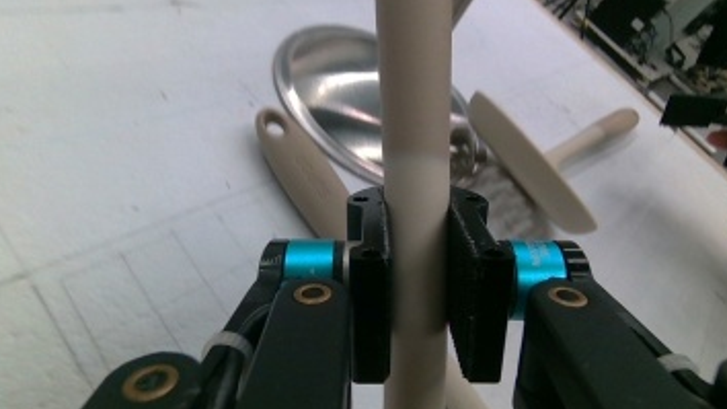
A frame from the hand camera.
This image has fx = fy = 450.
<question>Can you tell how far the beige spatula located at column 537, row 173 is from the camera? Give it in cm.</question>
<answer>approximately 21.5 cm</answer>
